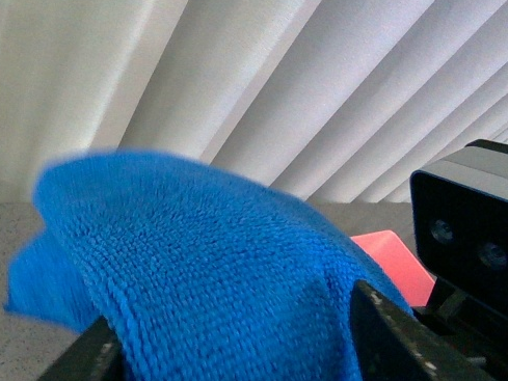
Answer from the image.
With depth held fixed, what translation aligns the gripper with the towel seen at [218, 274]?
0.007 meters left, 0.011 meters up
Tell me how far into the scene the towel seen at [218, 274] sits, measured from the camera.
around 0.092 meters
